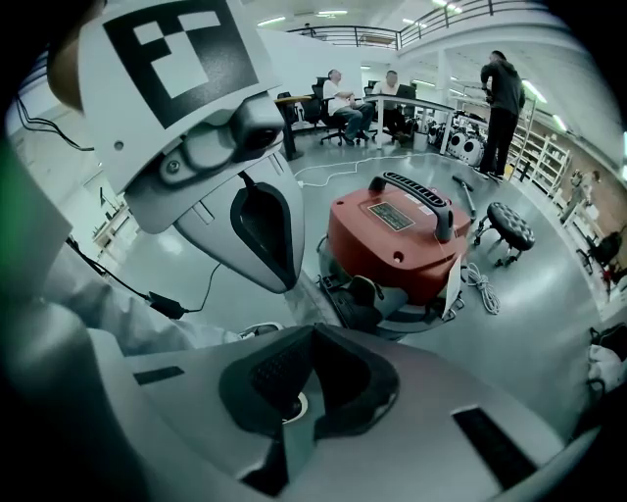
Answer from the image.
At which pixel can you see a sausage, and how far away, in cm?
sausage not found
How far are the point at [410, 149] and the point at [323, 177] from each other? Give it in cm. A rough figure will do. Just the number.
137
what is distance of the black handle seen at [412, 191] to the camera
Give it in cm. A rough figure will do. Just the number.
15
